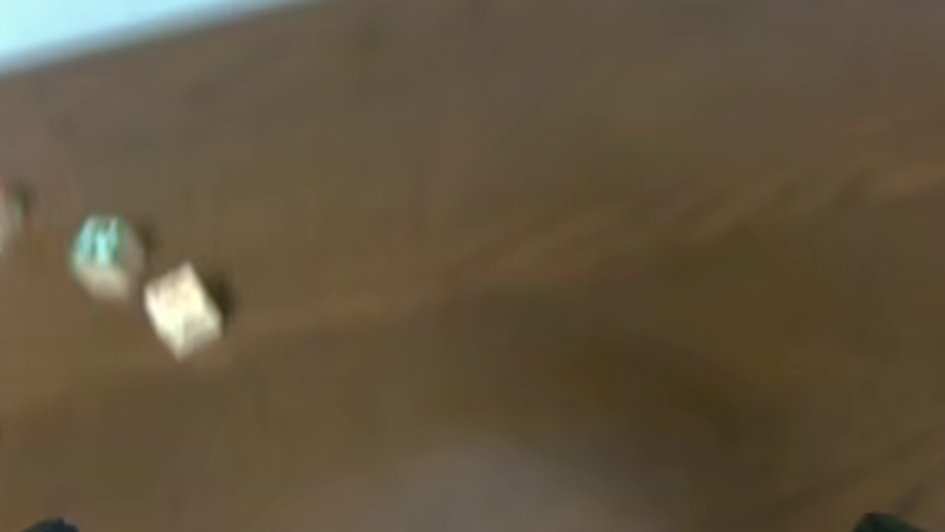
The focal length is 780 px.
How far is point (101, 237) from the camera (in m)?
0.477
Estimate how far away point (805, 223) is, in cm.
45.1
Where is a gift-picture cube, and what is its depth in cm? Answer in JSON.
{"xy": [108, 246], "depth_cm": 47.3}
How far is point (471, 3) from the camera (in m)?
0.613
